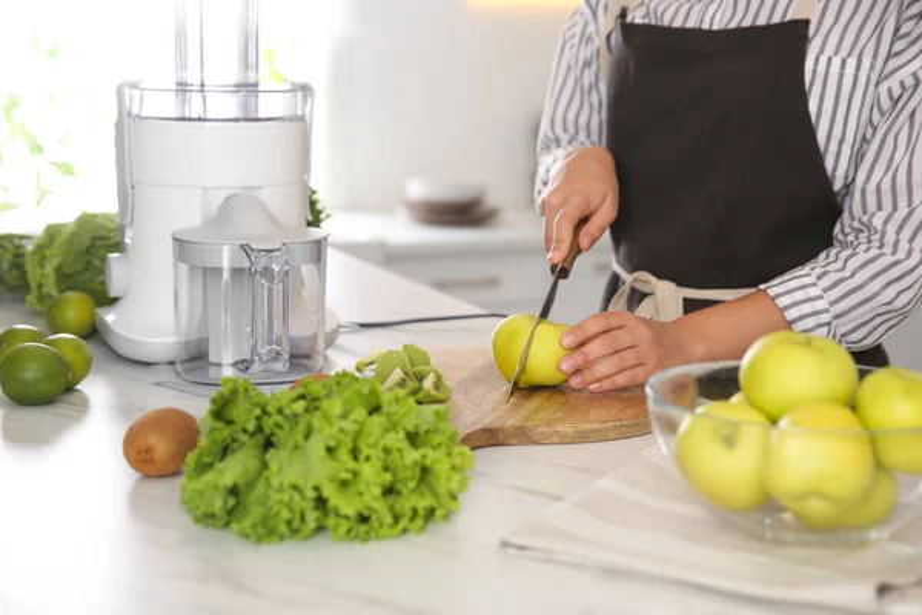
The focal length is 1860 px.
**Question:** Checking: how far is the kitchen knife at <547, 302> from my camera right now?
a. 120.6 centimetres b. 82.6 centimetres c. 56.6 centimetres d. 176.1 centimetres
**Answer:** d

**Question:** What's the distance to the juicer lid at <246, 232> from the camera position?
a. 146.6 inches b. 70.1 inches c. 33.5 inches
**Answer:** b

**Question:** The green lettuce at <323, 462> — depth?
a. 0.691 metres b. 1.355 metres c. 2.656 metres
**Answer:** b

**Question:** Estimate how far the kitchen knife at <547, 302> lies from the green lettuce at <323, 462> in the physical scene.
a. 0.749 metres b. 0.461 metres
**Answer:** b

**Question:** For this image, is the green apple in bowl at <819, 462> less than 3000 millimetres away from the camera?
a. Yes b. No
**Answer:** a

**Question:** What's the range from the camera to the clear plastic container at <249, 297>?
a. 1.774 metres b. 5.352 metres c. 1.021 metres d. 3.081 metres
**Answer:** a

